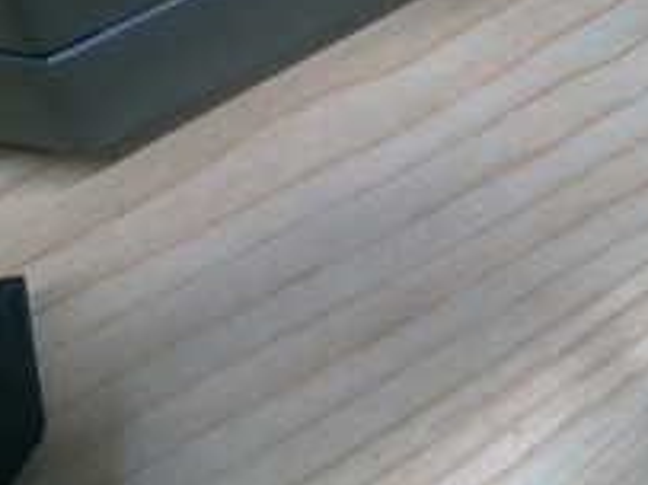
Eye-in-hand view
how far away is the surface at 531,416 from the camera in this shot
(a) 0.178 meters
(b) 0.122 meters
b

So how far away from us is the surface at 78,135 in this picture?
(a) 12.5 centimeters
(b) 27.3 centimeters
a

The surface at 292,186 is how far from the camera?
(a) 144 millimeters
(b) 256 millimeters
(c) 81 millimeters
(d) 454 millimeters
a

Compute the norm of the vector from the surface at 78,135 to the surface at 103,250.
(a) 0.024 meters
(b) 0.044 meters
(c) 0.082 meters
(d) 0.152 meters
a

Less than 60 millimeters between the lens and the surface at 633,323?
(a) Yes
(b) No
b

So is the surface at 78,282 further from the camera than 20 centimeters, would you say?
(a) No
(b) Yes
a

